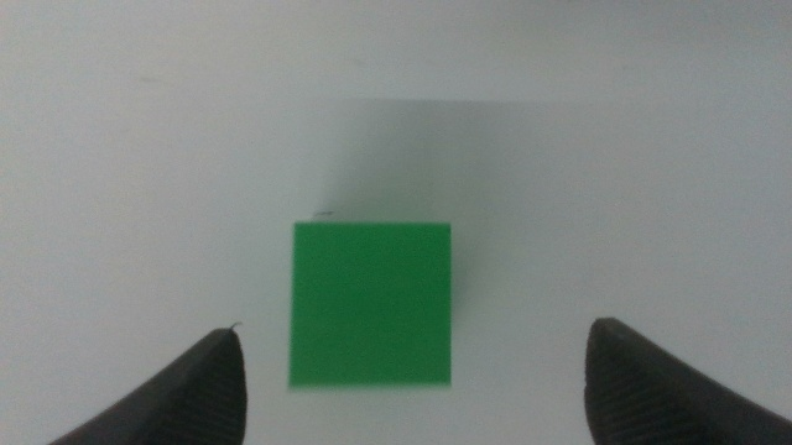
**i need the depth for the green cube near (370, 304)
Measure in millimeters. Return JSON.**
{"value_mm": 171}

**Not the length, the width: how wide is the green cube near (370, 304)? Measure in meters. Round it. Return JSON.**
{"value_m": 0.05}

